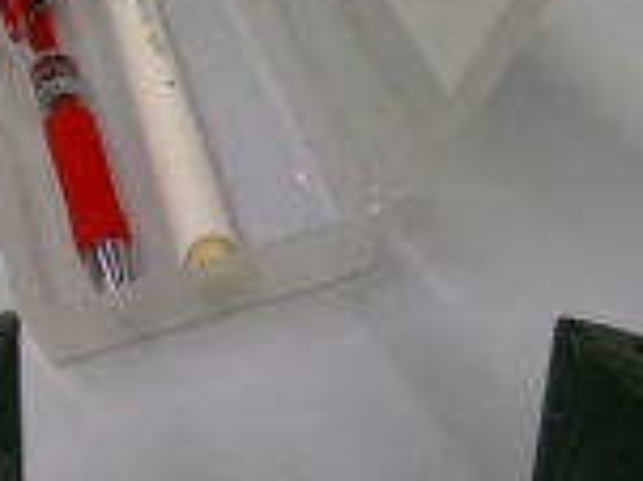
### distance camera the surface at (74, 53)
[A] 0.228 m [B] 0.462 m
A

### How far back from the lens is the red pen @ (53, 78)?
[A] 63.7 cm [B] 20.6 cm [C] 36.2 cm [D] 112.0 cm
B

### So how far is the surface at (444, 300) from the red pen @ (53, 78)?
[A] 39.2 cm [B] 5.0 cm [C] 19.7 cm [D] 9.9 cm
D

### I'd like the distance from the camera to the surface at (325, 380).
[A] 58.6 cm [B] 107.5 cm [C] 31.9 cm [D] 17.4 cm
D

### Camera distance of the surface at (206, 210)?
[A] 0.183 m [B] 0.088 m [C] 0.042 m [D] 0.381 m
A

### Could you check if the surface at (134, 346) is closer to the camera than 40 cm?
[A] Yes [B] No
A

